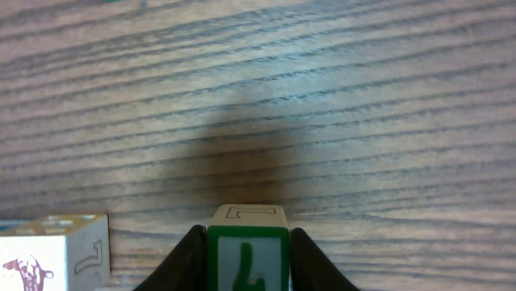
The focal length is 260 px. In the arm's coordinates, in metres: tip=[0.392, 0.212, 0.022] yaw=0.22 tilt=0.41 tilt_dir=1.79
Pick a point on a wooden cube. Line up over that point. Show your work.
Wooden cube: at (54, 247)
Where the gripper would land: (255, 240)
Error right in the picture ≈ -0.074 m
Error up in the picture ≈ -0.003 m
Picture right, in the arm's axes = (cos(yaw), sin(yaw)) = (cos(0.22), sin(0.22)) = (0.976, 0.218)
Picture up, in the arm's axes = (-sin(yaw), cos(yaw)) = (-0.218, 0.976)
Move = error right × picture right + error up × picture up = -0.074 × (0.976, 0.218) + (-0.003) × (-0.218, 0.976) = (-0.072, -0.019) m
New position = tip + move = (0.392, 0.212) + (-0.072, -0.019) = (0.320, 0.193) m
Distance to move = √((-0.072)² + (-0.019)²) = 0.074 m
Lined up to begin with (within 0.02 m)? 0.074 ≥ 0.02, so no
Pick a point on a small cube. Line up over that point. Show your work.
Small cube: at (247, 230)
Where the gripper would land: (255, 240)
Error right in the picture ≈ -0.002 m
Error up in the picture ≈ 0.010 m
Picture right, in the arm's axes = (cos(yaw), sin(yaw)) = (cos(0.22), sin(0.22)) = (0.976, 0.218)
Picture up, in the arm's axes = (-sin(yaw), cos(yaw)) = (-0.218, 0.976)
Move = error right × picture right + error up × picture up = -0.002 × (0.976, 0.218) + 0.010 × (-0.218, 0.976) = (-0.004, 0.009) m
New position = tip + move = (0.392, 0.212) + (-0.004, 0.009) = (0.388, 0.221) m
Distance to move = √((-0.004)² + 0.009²) = 0.010 m
Lined up to begin with (within 0.02 m)? 0.010 < 0.02, so yes
